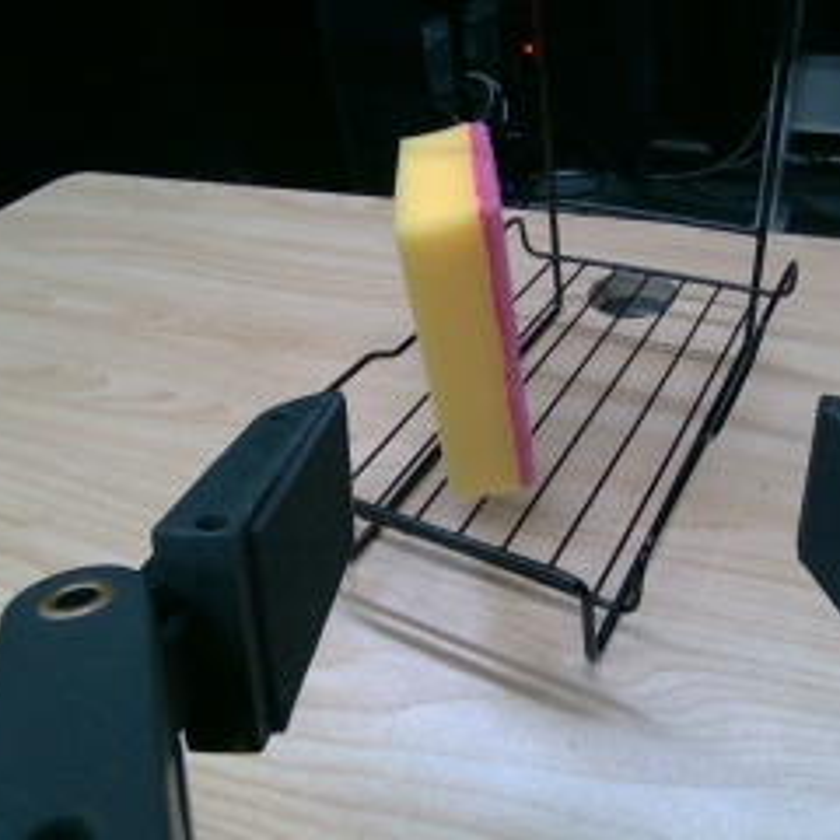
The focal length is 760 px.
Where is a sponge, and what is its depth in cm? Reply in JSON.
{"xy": [449, 204], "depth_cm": 20.8}
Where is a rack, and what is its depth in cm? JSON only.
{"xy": [638, 337], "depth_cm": 39.6}
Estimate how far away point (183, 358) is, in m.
0.431
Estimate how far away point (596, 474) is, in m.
0.327
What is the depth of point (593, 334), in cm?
40.3
